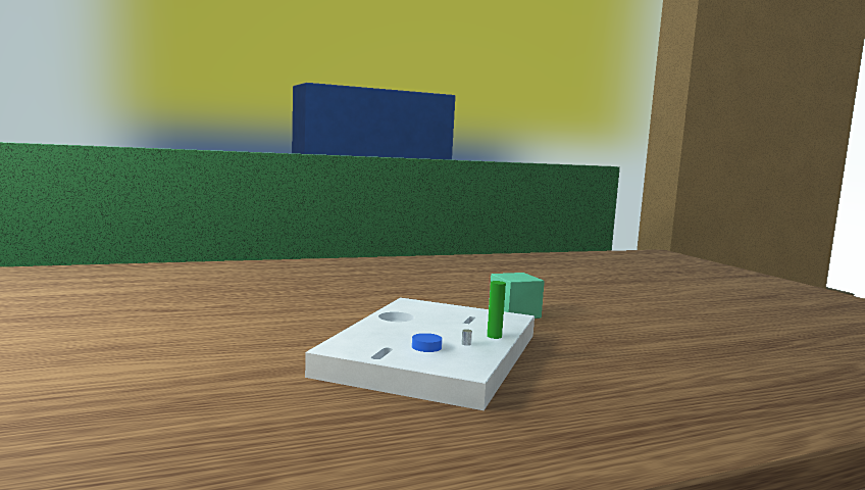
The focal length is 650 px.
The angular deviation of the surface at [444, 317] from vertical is 90°.
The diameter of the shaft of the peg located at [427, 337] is 20 millimeters.
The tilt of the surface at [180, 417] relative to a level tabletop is 0°.
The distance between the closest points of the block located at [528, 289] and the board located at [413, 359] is 35 millimeters.
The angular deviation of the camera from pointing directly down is 81°.
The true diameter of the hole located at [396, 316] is 28 millimeters.
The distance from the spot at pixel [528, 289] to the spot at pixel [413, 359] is 198 millimeters.
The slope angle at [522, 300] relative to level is 90°.
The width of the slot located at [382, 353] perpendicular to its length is 7 millimeters.
